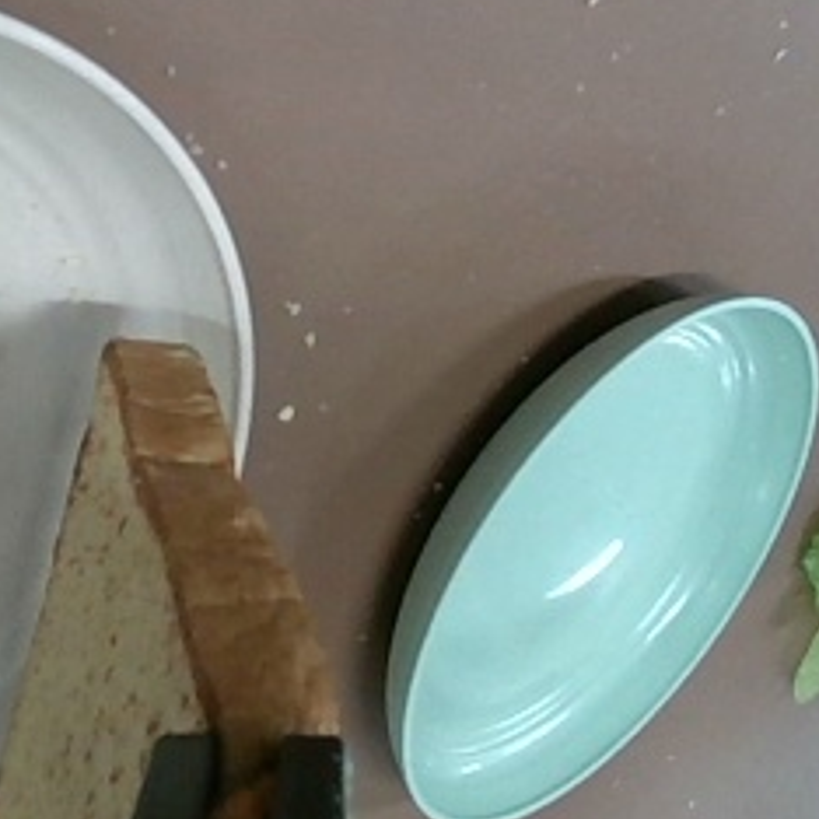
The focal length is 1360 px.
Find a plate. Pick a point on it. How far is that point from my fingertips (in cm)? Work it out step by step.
Where the fingertips would meet: at (244, 814), depth ≈ 16.4 cm
Plate: at (593, 551), depth ≈ 46.5 cm
Forward = object depth − fingertip depth = 46.5 − 16.4 = 30.1 cm
Right of the fingertips ≈ 10.0 cm
Down from the fingertips ≈ 2.3 cm
Straight-line distance = √(forward² + right² + down²) = √(30.1² + 10.0² + 2.3²) = 31.8 cm
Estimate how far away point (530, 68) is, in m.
0.336
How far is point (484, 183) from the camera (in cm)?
34.4
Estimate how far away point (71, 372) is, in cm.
26.9
